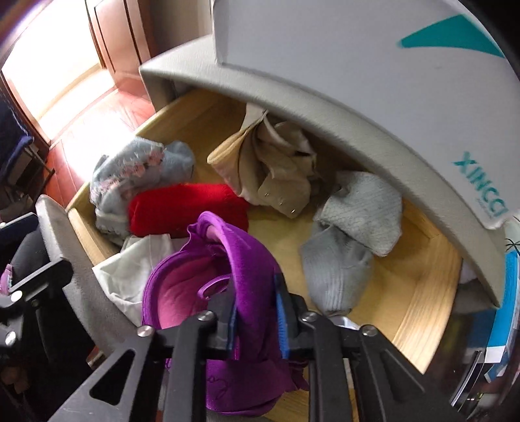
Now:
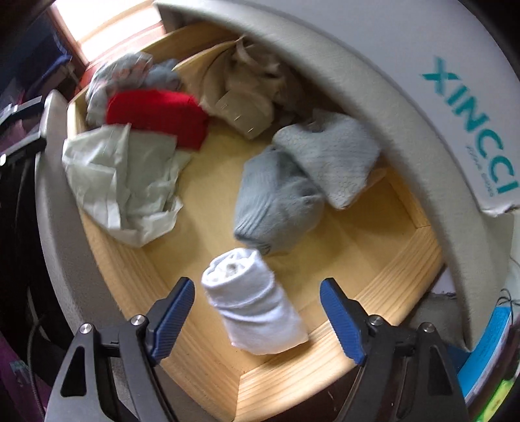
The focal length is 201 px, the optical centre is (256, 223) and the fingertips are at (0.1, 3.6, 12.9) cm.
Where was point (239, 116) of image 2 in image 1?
[282, 200]
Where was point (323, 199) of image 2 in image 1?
[371, 253]
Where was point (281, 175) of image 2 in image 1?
[340, 248]
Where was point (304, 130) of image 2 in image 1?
[343, 201]
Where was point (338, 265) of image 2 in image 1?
[387, 295]
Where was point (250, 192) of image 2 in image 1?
[321, 271]
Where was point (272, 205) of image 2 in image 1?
[345, 278]
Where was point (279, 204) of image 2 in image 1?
[350, 274]
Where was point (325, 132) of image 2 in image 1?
[358, 197]
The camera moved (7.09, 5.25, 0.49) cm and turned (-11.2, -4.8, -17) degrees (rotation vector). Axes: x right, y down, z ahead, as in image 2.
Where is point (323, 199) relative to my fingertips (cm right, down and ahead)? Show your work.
Match in image 1: (371, 253)
Lens distortion: too large to triangulate
Estimated depth ≈ 16.3 cm
Right of the camera ≈ 5.7 cm
Down from the camera ≈ -2.1 cm
Offset = (right, down, depth) - fingertips = (5.7, -2.1, 16.3) - (0.1, 3.6, 12.9) = (5.6, -5.7, 3.4) cm
If I closed now, would that point be between the fingertips? no
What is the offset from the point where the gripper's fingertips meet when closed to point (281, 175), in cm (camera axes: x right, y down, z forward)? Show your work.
Match in image 1: (340, 248)
Lens distortion: too large to triangulate
Estimated depth ≈ 15.7 cm
Right of the camera ≈ 2.0 cm
Down from the camera ≈ -3.9 cm
Offset = (right, down, depth) - fingertips = (2.0, -3.9, 15.7) - (0.1, 3.6, 12.9) = (1.9, -7.5, 2.8) cm
If I closed now, would that point be between the fingertips? no
